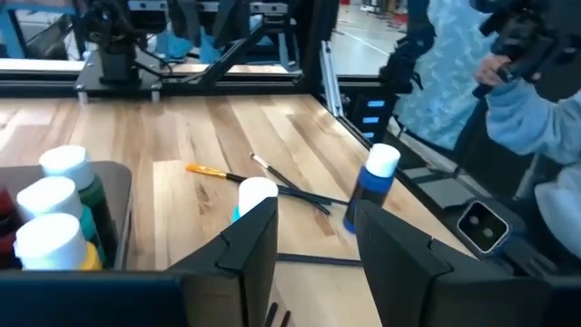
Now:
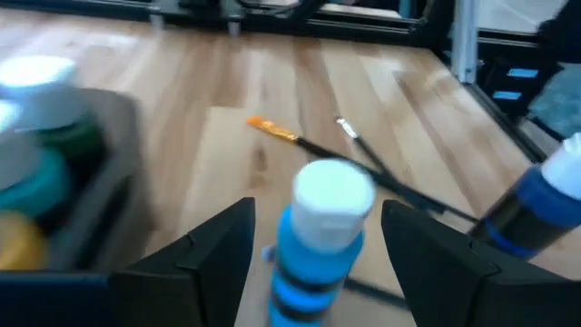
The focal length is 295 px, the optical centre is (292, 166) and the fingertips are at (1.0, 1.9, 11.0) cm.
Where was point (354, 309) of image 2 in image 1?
[285, 271]
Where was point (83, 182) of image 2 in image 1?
[102, 221]
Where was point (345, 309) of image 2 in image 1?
[280, 272]
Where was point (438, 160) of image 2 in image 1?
[326, 173]
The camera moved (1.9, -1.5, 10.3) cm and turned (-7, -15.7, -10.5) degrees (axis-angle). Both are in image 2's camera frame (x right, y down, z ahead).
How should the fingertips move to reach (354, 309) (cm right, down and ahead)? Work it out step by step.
In image 1: (285, 271)
Lens distortion: small
With the camera's turn undone = (285, 271) rotated by (7, 15.7, 10.5) degrees = (350, 238)
Disparity in y = 238 - 309 = -71 px
Pixels from centre = 238 - 166 = 72 px
Depth = (focal length * move down - pixels from centre * move ahead) / disparity = (295 * (-1.5) - 72 * 10.3) / (-71) = (-442.5 - 741.6) / (-71) = -1184.1 / (-71) = 16.7 cm
Right of the camera = (x - centre x) * depth / focal length = (354 - 292) * 16.7 / 295 = 3.5 cm
Down from the camera = (y - centre y) * depth / focal length = (309 - 166) * 16.7 / 295 = 8.1 cm
From the fingertips = (right, down, depth) - fingertips = (3.5, 8.1, 16.7) - (1.0, 1.9, 11.0) = (2.5, 6.2, 5.7) cm
Between the fingers? no
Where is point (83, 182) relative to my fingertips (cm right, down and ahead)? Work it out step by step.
In image 1: (102, 221)
Lens distortion: small
With the camera's turn undone = (102, 221) rotated by (7, 15.7, 10.5) degrees = (199, 156)
Disparity in x = 199 - 83 = 116 px
Pixels from centre = 199 - 292 = -93 px
Depth = (focal length * move right - pixels from centre * move ahead) / disparity = (295 * 1.9 - (-93) * 10.3) / 116 = (560.5 - (-957.9)) / 116 = 1518.4 / 116 = 13.1 cm
Right of the camera = (x - centre x) * depth / focal length = (83 - 292) * 13.1 / 295 = -9.3 cm
Down from the camera = (y - centre y) * depth / focal length = (182 - 166) * 13.1 / 295 = 0.7 cm
From the fingertips = (right, down, depth) - fingertips = (-9.3, 0.7, 13.1) - (1.0, 1.9, 11.0) = (-10.3, -1.2, 2.1) cm
Between the fingers? no
